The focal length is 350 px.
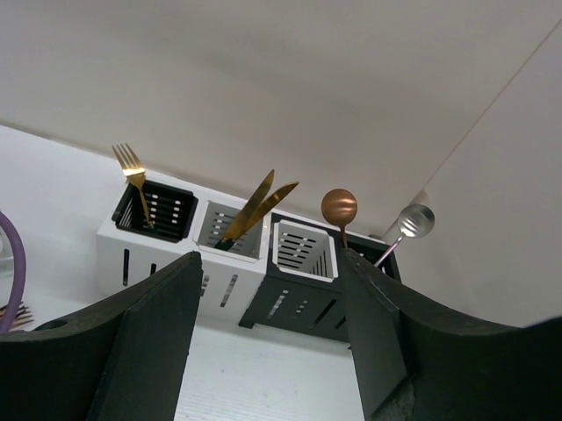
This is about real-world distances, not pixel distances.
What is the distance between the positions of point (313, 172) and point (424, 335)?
58.0 cm

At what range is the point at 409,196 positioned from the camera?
66.2 centimetres

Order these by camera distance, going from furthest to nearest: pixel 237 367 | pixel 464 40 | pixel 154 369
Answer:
pixel 464 40 > pixel 237 367 > pixel 154 369

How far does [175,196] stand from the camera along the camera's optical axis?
17.43 inches

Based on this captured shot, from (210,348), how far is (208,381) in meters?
0.041

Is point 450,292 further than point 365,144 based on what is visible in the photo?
No

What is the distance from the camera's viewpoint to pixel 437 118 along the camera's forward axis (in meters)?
0.549

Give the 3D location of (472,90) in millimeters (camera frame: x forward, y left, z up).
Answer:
(516, -286, 184)

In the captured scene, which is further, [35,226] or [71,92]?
[71,92]

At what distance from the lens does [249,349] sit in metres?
0.462

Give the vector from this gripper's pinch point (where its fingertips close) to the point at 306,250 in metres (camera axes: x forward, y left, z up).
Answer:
(0.351, -0.039, -0.035)

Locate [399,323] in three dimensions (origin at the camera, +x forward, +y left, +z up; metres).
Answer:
(0.074, -0.025, -0.024)

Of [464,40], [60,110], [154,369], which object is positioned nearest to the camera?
[154,369]

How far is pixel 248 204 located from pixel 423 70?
322 mm

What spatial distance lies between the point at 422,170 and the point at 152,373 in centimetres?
61.1

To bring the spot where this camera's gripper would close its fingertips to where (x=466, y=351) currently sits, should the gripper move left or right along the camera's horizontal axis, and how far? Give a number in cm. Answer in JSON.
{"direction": "right", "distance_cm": 3.0}

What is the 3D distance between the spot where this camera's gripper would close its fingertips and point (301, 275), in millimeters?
270

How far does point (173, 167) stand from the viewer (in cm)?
63.7

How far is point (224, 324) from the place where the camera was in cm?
47.3

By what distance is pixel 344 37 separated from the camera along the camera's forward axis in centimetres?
47.4

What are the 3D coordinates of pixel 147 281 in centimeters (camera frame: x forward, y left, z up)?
(10.7, 4.2, -2.1)

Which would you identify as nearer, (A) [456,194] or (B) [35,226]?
(B) [35,226]

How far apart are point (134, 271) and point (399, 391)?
0.384 m

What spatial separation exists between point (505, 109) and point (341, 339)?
0.413 m

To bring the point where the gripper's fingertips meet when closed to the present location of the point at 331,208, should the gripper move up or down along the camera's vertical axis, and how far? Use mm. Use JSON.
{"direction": "up", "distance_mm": 26}

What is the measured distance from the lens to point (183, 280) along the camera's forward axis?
0.121 metres

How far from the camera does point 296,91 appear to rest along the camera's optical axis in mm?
529
